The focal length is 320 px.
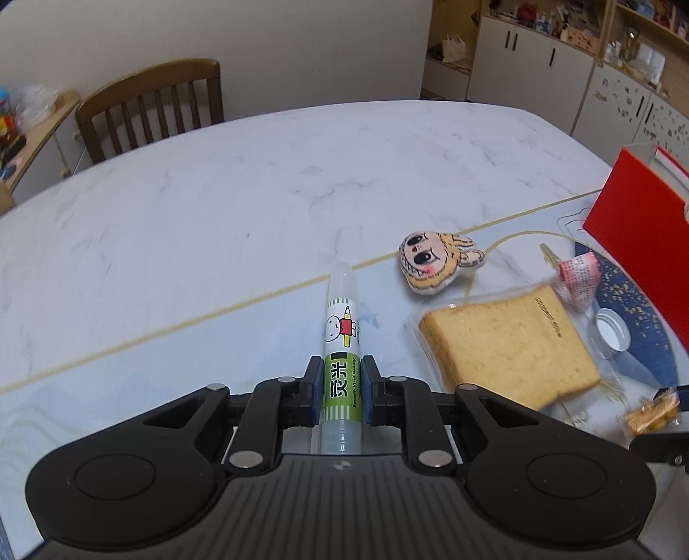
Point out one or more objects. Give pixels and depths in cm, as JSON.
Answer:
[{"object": "marble table", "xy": [215, 194], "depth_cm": 28.0}]

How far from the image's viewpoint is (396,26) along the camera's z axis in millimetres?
915

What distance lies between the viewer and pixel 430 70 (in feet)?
7.991

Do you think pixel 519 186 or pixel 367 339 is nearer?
pixel 367 339

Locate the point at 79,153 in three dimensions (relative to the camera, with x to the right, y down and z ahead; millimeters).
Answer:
(-719, -367, 603)

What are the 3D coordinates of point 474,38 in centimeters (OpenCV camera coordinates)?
(110.8, -207.5, 191.7)

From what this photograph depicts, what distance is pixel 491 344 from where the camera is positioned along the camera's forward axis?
16.6cm

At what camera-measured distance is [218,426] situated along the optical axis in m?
0.081

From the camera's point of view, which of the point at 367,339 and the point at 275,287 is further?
the point at 275,287

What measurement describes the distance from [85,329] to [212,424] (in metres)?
0.187

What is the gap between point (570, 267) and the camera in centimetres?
19.0

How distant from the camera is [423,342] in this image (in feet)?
0.628

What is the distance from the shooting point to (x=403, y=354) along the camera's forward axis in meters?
0.187

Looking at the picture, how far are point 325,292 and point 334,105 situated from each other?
0.347 m

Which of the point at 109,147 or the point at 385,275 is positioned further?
the point at 109,147

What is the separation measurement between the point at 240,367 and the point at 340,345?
67mm

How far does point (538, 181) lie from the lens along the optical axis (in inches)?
13.23

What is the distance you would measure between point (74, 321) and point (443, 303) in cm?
27.9
